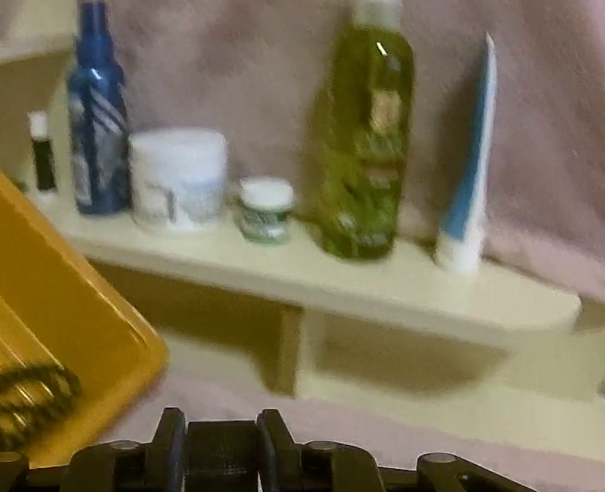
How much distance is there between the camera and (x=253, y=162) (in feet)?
1.196

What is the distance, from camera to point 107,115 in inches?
13.24

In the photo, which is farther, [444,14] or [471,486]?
[444,14]

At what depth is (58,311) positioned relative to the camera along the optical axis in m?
0.329

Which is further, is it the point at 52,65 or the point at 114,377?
the point at 52,65

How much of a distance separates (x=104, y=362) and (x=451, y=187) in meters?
0.250

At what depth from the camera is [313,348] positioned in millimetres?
353

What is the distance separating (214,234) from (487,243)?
176mm

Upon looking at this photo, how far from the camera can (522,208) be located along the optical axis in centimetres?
32.3

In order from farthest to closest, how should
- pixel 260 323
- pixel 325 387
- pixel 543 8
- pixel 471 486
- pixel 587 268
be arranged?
1. pixel 260 323
2. pixel 325 387
3. pixel 587 268
4. pixel 543 8
5. pixel 471 486

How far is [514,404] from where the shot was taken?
0.367m

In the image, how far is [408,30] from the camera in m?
0.302

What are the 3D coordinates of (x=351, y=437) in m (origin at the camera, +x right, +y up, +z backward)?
(0.032, -0.116, -0.315)

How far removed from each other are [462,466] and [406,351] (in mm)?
321

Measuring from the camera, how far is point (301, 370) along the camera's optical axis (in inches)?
13.18

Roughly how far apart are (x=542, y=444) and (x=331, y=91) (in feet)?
0.881

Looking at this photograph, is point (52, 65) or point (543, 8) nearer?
point (543, 8)

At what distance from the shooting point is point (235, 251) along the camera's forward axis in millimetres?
329

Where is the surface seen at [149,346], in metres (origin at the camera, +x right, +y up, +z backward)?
(-0.095, -0.063, -0.322)

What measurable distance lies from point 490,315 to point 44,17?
0.396m

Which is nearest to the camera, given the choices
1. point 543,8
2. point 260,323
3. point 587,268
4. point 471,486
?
point 471,486

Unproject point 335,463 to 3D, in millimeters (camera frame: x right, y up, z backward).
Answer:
(6, -37, -87)

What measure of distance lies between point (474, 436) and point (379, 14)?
0.268m
